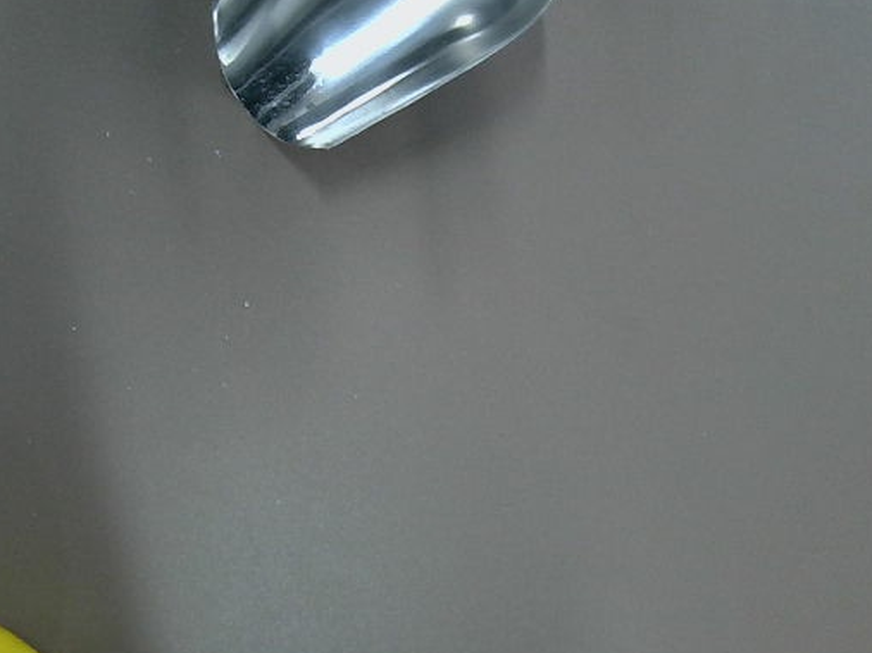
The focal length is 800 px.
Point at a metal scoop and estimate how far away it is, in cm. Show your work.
Position in the image: (379, 30)
Edges: (214, 42), (509, 42)
Size in pixels = 509 − 214 = 295 px
Real size ≈ 11.3 cm
Distance = focal length × real size ÷ size in pixels = 800 × 11.3 ÷ 295 = 30.6 cm
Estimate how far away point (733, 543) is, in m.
0.375
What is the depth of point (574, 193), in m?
0.346
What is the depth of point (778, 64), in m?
0.351
